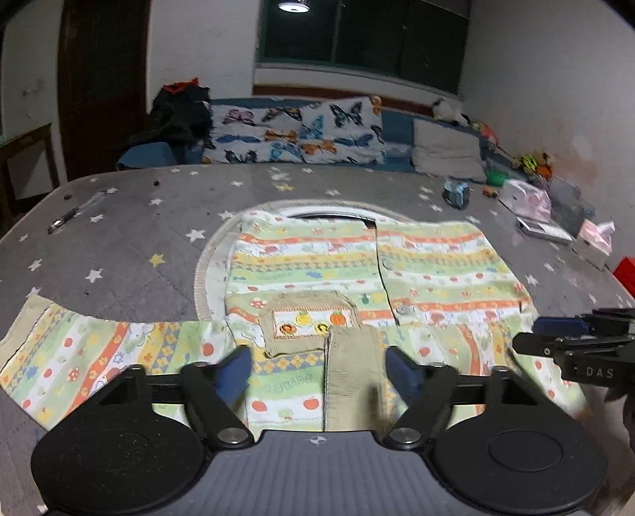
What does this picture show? A colourful fruit-patterned piece of fabric clothing is spread on a grey star-print table in front of a robot's black grippers, with a sofa and cushions behind.
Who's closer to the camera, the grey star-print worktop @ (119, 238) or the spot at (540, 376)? The spot at (540, 376).
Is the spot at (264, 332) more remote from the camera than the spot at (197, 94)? No.
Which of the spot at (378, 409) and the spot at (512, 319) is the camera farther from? The spot at (512, 319).
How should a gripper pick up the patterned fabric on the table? Pinch it gently at an edge and lift slowly so it doesn't snag or bunch up.
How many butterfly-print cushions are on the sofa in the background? Two cushions
